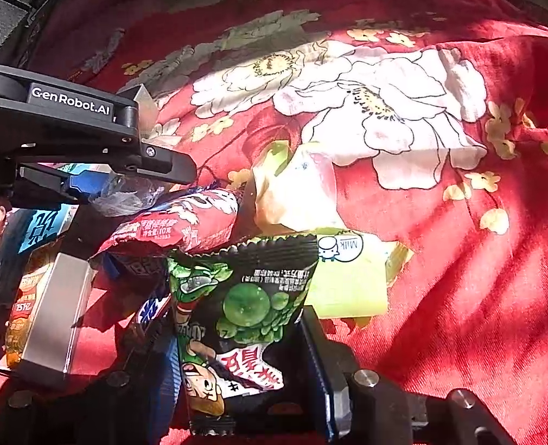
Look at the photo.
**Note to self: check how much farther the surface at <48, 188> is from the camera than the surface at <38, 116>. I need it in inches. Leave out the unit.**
3.1

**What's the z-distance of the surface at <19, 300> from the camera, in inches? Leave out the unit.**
7.0

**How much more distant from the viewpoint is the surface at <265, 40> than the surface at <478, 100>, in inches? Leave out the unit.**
6.5

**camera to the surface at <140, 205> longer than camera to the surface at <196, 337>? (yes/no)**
Yes.

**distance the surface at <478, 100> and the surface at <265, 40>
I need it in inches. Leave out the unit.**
10.0

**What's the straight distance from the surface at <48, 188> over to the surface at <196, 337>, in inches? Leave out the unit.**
5.7

